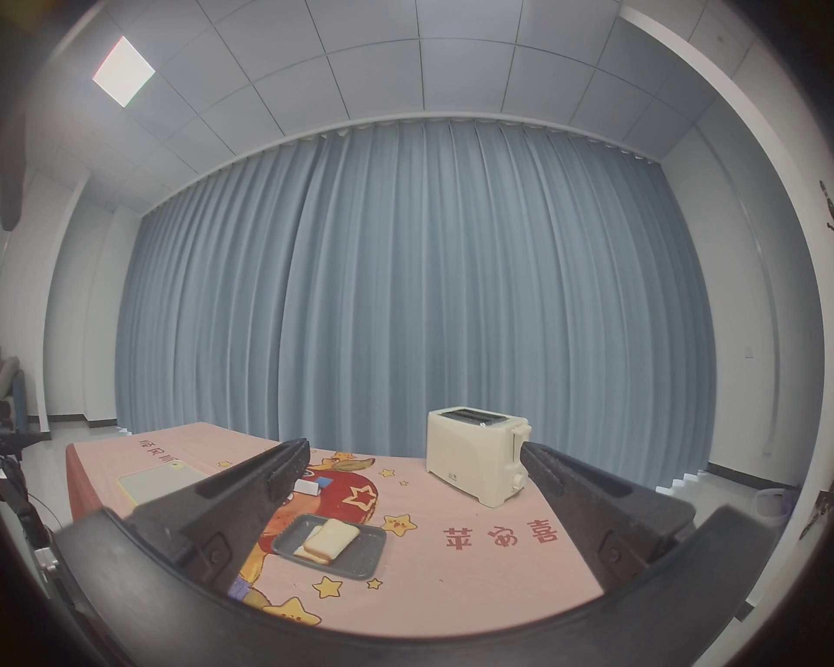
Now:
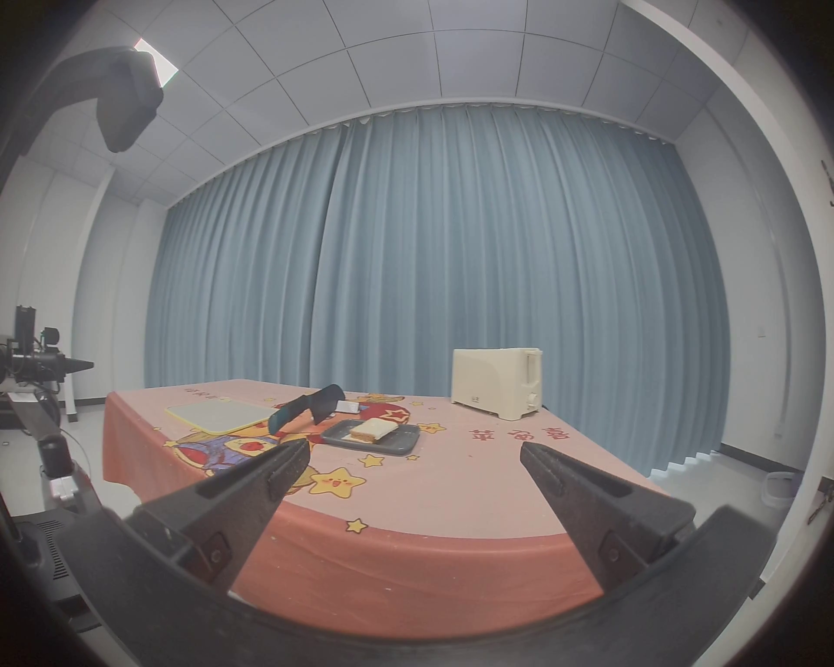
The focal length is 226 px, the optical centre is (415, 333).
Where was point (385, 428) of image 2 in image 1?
[342, 539]
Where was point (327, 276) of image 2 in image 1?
[296, 304]
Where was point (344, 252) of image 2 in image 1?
[314, 277]
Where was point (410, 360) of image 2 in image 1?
[385, 398]
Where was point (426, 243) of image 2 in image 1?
[403, 270]
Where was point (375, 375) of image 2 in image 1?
[347, 414]
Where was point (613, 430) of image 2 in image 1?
[599, 462]
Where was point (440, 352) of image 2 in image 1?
[417, 391]
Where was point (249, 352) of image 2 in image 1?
[215, 381]
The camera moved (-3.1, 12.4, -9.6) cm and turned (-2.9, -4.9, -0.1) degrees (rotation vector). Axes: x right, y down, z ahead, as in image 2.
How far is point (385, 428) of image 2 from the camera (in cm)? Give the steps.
Same point in image 1: (342, 539)
Lens distortion: too large to triangulate
Depth by eye ≈ 36.5 cm
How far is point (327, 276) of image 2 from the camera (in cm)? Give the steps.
Same point in image 1: (296, 304)
Lens distortion: too large to triangulate
Depth by eye ≈ 135.6 cm
